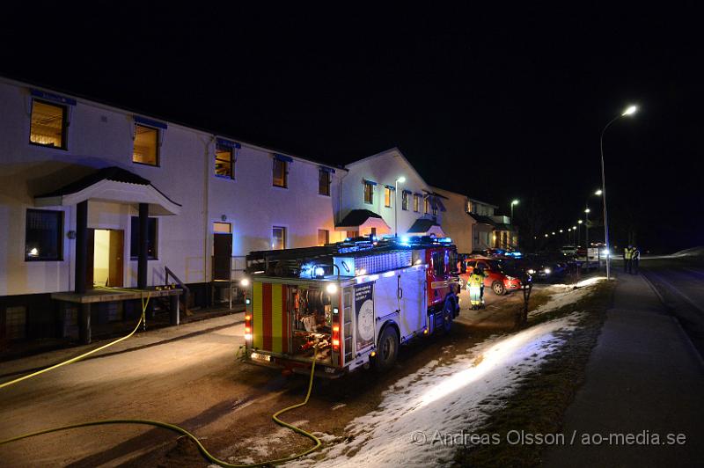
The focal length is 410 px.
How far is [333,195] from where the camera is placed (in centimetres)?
2411

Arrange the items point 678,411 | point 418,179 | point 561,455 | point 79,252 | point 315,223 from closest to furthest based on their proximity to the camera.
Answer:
point 561,455 < point 678,411 < point 79,252 < point 315,223 < point 418,179

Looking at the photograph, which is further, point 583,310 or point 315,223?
point 315,223

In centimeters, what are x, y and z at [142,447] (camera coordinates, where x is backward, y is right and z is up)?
(-535, -276, -280)

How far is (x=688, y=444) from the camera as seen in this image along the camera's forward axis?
3.88 m

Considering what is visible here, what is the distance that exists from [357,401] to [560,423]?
3491mm

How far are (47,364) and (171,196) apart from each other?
7.47 meters

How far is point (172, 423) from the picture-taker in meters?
6.06

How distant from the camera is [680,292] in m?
18.8

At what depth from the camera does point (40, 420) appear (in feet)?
20.4

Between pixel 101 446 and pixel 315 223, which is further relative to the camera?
pixel 315 223

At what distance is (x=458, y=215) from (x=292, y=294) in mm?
39924

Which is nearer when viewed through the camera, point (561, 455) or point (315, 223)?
point (561, 455)

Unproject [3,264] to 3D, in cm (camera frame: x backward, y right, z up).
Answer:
(-1095, -936, -82)

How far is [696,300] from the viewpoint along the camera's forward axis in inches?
636

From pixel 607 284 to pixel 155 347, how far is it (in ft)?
62.6

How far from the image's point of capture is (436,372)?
8.23m

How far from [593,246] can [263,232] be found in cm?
5255

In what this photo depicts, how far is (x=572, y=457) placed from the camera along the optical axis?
3.62 metres

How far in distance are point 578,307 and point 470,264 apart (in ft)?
25.9

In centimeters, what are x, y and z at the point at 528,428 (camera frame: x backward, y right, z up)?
(-409, 177, -196)

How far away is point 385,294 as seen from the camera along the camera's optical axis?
8.20m

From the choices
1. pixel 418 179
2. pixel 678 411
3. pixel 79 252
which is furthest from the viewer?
pixel 418 179
